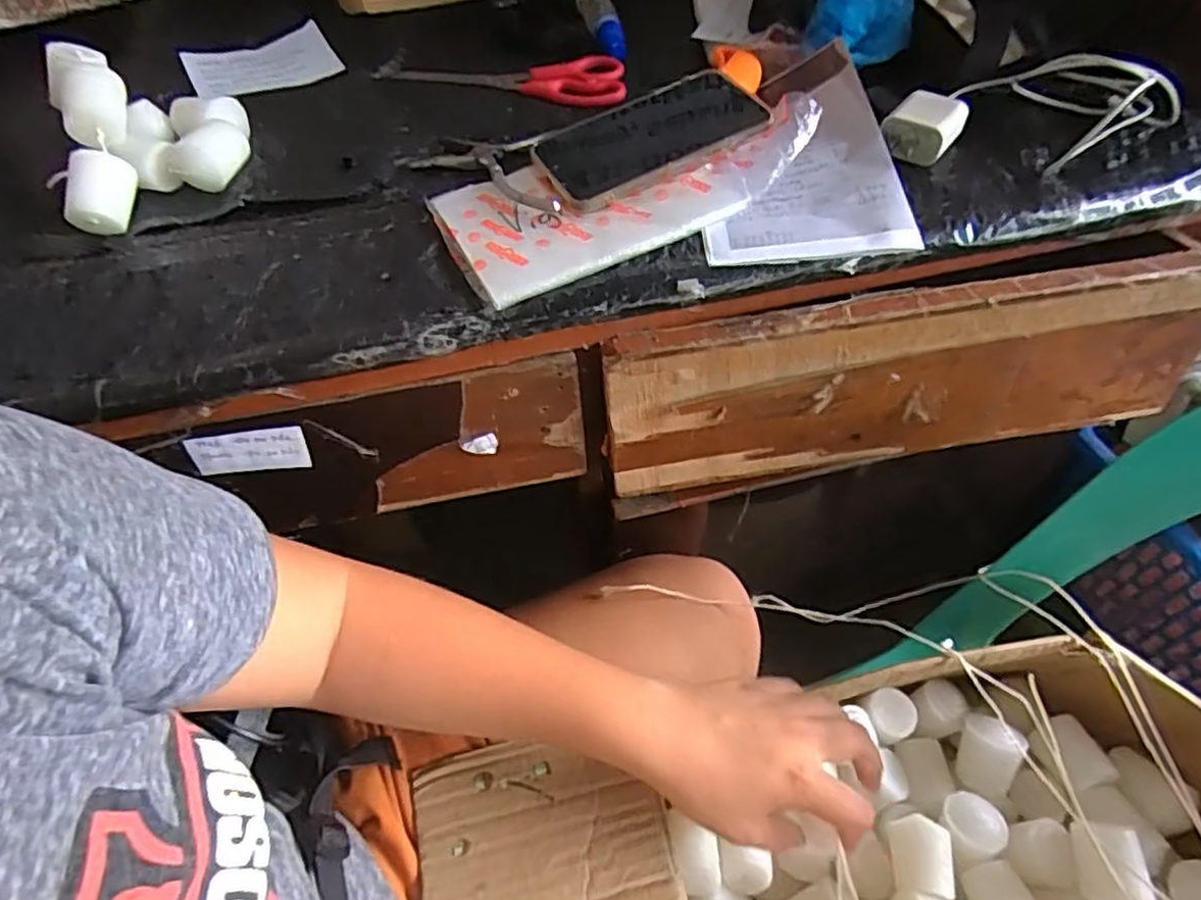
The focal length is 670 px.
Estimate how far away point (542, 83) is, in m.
0.557
